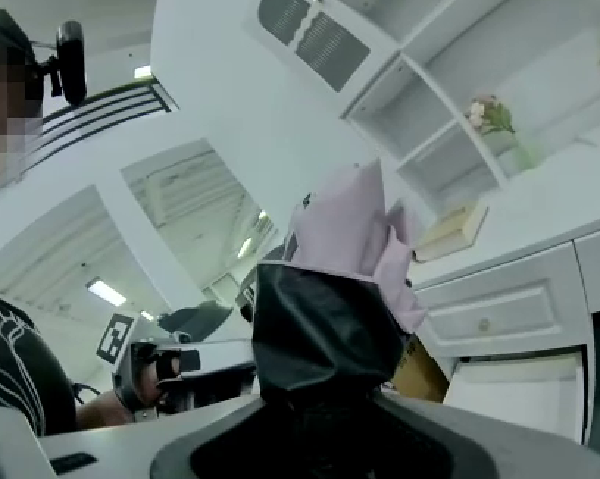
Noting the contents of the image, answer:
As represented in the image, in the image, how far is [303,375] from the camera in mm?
83

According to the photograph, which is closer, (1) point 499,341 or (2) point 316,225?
(2) point 316,225

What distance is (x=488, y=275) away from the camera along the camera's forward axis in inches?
12.57

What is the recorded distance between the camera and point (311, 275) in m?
0.094

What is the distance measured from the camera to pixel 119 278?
2.885m

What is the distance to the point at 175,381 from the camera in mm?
168

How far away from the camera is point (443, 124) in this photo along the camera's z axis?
29.15 inches

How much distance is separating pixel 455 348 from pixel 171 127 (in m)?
2.451

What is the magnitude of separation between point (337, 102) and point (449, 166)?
0.508 m

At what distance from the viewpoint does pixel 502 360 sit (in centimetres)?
40.2

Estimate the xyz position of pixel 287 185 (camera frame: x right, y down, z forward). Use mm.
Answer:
(-90, -381, 1588)

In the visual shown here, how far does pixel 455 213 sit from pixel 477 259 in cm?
24.9

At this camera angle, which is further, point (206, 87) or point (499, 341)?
point (206, 87)

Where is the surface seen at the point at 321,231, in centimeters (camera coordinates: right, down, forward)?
(1.0, -0.4, 10.1)

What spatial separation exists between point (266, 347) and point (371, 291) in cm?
5.3

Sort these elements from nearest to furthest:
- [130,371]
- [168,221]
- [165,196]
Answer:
[130,371]
[165,196]
[168,221]

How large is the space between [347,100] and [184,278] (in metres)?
1.380

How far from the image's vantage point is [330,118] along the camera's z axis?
3.700 ft

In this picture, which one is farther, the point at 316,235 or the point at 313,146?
the point at 313,146

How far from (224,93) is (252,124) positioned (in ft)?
1.297

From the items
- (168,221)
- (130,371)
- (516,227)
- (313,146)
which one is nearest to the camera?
(130,371)

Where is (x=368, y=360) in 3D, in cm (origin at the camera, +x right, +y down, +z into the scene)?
(2.9, 5.1, 8.2)

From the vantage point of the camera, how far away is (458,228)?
16.64 inches
